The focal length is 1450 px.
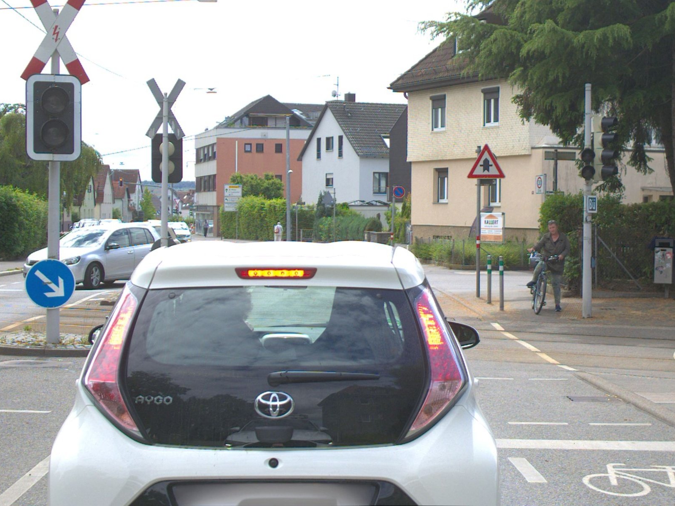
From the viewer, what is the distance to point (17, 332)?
20804mm

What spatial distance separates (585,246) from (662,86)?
3583 mm

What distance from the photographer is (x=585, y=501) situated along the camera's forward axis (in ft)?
27.2

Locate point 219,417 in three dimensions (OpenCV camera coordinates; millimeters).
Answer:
(-409, 564, 4991)

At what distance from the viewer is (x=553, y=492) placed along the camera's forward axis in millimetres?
8630

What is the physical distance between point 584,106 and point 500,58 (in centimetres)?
414

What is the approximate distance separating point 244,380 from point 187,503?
45 cm

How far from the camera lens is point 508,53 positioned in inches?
1032

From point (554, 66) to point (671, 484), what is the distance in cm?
1756

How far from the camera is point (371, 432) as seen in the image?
499 centimetres

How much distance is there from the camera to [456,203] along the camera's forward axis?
5605cm

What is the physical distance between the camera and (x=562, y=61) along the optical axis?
25.6 metres

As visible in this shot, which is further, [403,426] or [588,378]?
[588,378]

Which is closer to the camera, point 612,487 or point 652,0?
point 612,487

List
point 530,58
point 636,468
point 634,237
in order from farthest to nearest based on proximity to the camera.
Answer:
point 634,237 > point 530,58 > point 636,468

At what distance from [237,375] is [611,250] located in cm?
2435

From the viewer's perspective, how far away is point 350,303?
5216 millimetres

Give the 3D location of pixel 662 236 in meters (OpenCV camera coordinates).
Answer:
(6.30, -0.32, 28.06)

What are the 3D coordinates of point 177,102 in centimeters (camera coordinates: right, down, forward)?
(-327, -307, 2963)

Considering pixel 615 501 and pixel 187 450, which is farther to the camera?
pixel 615 501

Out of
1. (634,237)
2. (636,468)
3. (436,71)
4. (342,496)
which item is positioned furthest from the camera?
(436,71)

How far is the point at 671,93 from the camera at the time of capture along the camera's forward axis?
27.3 metres

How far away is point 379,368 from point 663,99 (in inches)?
907
